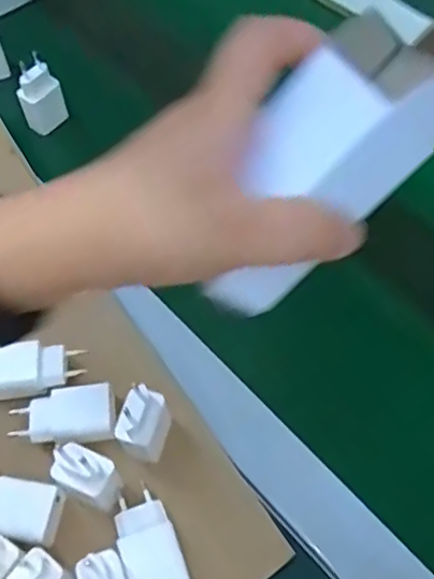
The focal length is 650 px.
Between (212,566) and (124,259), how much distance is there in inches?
11.93

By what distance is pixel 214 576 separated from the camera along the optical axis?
0.441 m

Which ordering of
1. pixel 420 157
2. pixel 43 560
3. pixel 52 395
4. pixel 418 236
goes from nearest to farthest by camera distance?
pixel 420 157 → pixel 43 560 → pixel 52 395 → pixel 418 236

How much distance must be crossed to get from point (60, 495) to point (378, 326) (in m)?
0.317

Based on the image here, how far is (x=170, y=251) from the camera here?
22.2 centimetres

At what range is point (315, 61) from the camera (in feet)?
0.782

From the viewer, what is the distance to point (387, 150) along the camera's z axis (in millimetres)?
224

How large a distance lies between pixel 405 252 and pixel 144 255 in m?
0.405

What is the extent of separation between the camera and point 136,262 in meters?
0.223

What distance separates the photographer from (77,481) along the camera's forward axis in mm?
424

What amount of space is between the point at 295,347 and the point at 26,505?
0.903ft

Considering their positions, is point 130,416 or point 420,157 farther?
point 130,416

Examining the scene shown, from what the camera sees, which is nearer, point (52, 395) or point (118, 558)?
point (118, 558)

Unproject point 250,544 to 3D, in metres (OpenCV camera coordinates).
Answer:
(0.024, 0.178, 0.447)

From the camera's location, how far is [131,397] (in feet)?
1.448

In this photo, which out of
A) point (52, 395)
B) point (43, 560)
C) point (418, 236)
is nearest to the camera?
point (43, 560)

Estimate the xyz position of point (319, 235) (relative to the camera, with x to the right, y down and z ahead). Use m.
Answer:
(0.036, -0.018, 0.228)

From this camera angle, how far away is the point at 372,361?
606mm

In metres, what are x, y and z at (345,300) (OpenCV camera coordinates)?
(0.116, 0.011, 0.591)

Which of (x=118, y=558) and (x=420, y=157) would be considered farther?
(x=118, y=558)

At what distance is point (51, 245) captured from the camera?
21.4 cm

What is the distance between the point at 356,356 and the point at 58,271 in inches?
17.05

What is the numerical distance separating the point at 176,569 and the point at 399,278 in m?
0.318
